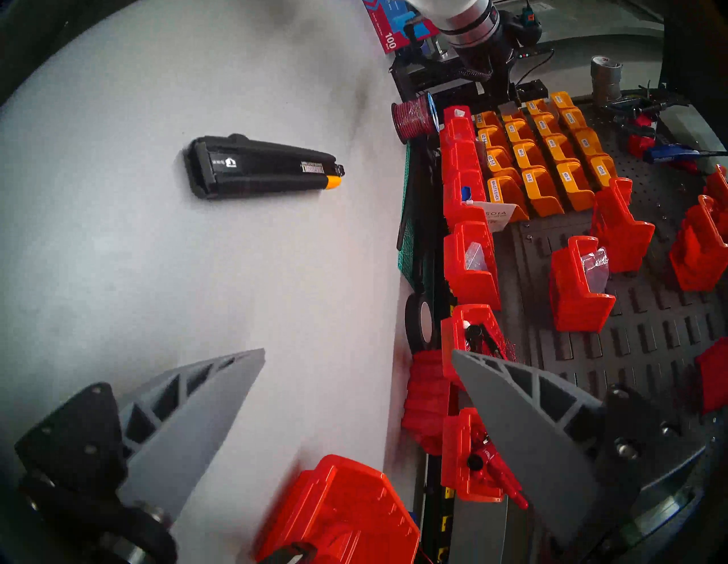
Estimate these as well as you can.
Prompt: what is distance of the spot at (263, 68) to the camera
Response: 23.8 centimeters

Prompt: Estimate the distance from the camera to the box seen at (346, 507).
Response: 22.9 centimeters

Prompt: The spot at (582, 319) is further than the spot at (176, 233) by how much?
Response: 23.7 centimeters

